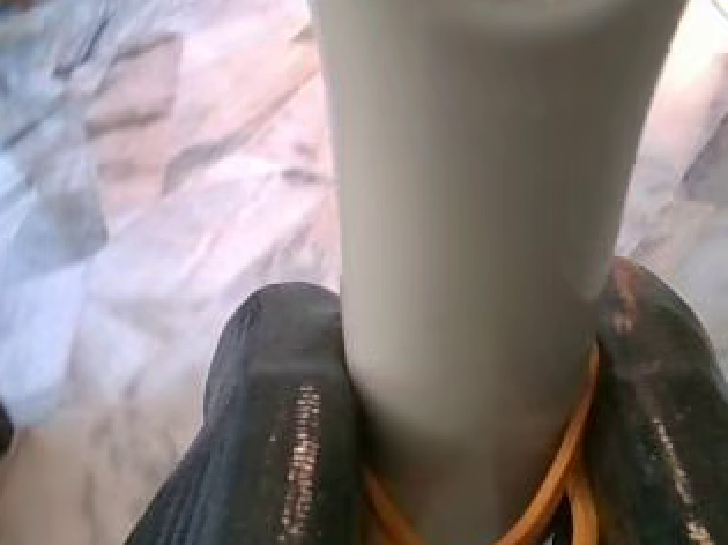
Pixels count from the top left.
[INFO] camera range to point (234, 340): 92 mm.
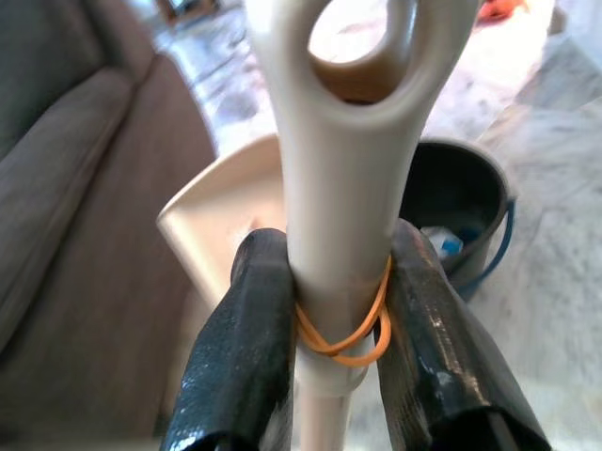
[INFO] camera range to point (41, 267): 546 mm.
